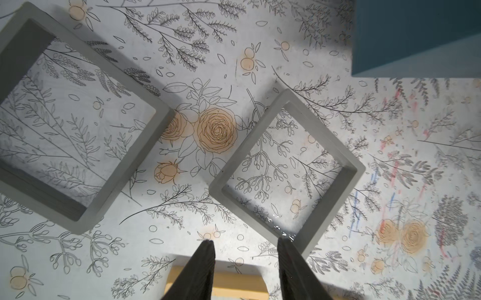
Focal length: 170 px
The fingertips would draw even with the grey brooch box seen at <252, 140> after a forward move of 0.072 meters.
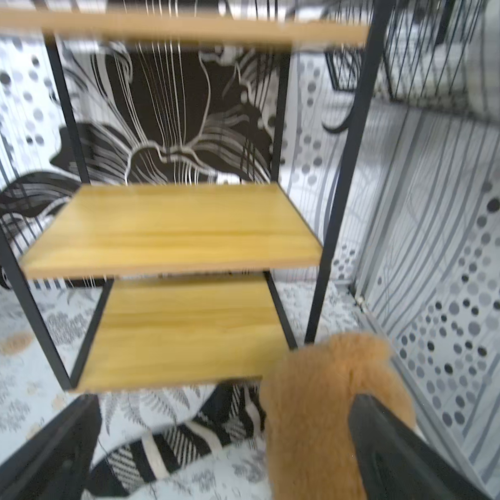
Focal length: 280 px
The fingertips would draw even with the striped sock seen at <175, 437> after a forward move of 0.114 meters.
